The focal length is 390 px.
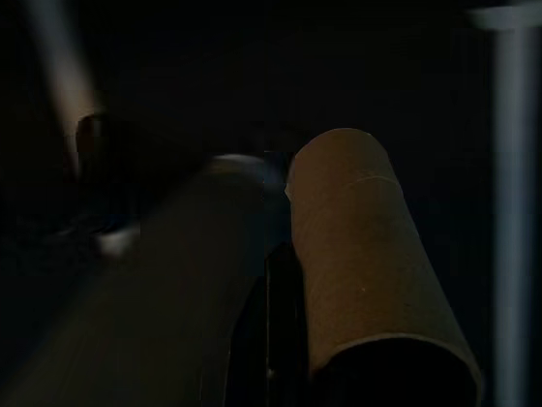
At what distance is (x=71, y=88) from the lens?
0.57 m

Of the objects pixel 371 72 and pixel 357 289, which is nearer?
pixel 357 289

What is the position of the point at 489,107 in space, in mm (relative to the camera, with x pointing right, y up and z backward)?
(295, 130, -515)

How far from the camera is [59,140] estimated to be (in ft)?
1.95

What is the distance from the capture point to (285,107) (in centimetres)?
54.0

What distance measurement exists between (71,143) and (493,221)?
65.1 cm

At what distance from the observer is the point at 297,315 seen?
0.07m

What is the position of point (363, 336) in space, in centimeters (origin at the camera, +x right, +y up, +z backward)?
(1.6, -2.3, -6.7)

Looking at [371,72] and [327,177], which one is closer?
[327,177]

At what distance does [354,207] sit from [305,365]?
4.0 centimetres

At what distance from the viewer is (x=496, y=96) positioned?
1.676 feet

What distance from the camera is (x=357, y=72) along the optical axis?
52.0 centimetres

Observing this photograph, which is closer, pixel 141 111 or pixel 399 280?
pixel 399 280

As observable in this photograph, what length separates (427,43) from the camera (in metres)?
0.50

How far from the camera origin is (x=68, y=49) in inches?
21.88

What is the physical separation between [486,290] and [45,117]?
0.74 m

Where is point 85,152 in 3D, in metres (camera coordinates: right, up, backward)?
(-0.289, 0.079, -0.586)

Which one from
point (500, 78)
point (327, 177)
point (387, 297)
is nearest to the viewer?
point (387, 297)

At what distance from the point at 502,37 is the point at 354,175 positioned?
517mm

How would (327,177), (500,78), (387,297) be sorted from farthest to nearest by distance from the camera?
(500,78) > (327,177) > (387,297)

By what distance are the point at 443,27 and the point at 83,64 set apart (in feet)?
1.67

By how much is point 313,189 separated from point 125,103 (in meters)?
0.54

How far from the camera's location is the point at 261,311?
7.2cm
